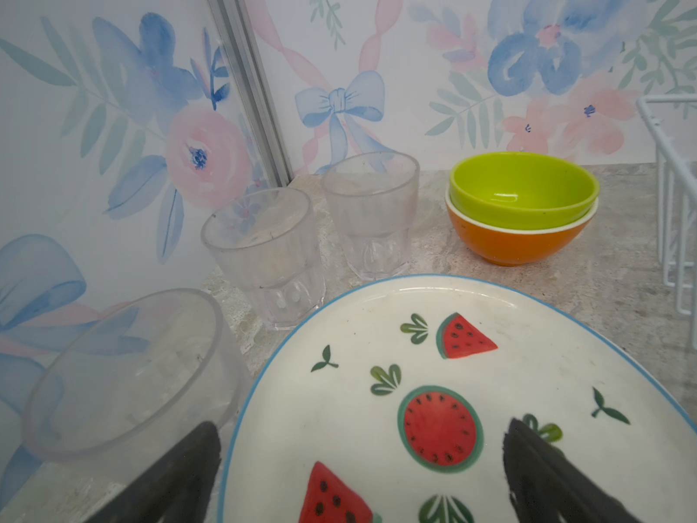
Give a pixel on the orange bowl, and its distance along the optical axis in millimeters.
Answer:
(515, 244), 219 millimeters

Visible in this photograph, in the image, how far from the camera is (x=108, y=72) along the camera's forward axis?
29.0cm

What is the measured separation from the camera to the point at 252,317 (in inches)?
10.97

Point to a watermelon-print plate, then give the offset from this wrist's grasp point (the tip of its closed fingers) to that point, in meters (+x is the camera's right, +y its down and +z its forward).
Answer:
[403, 362], offset (0.030, 0.004, 0.080)

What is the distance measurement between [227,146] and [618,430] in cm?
48.9

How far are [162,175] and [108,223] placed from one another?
0.08 m

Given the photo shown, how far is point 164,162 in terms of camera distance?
34.8 cm

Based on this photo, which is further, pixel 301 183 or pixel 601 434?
pixel 301 183

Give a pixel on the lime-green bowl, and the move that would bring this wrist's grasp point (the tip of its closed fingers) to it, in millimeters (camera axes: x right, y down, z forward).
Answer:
(523,190), offset (168, -118, 187)

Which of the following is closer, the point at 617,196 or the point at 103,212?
the point at 103,212

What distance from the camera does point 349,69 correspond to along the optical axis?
417mm

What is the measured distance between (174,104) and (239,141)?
109 millimetres

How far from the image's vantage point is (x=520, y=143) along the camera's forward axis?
39.9 cm

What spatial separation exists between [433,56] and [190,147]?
32.8cm

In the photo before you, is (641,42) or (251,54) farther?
(251,54)

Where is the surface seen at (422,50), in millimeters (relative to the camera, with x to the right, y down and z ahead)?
(96, -253, 377)

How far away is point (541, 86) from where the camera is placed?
359 mm

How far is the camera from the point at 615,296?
21.9cm

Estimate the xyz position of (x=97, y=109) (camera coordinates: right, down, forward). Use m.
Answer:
(-0.229, -0.131, 0.282)

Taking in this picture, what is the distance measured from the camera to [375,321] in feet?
0.64
